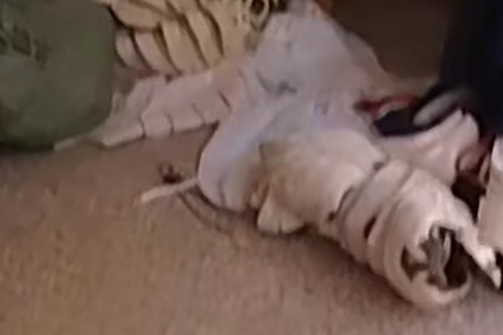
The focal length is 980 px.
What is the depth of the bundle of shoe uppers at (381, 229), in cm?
136.0
